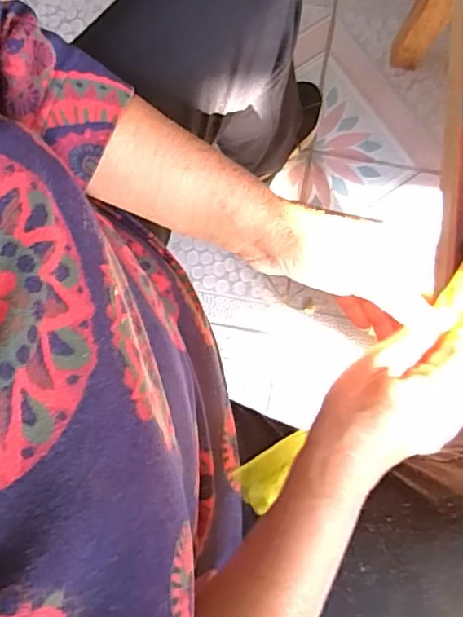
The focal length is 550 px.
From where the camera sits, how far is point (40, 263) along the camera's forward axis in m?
0.201

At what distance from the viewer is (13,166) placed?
0.684 ft

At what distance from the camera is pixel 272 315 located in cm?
87.4

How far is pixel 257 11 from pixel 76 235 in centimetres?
30.5

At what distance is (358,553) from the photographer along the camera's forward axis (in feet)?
1.374

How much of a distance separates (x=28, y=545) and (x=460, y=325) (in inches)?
10.64

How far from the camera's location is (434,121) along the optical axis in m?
0.891

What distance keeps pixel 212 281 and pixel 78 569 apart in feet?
2.275

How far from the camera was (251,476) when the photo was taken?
40.1 centimetres

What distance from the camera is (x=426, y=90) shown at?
0.894m

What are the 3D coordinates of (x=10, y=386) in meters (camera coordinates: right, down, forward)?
(-0.072, 0.023, 0.183)

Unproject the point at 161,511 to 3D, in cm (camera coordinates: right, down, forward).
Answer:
(-2.8, 7.8, 23.6)

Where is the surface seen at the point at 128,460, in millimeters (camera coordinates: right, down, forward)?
(-40, 55, 224)

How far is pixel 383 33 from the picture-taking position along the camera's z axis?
0.896 metres

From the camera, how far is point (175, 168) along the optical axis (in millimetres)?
312

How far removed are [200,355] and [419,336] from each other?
144mm
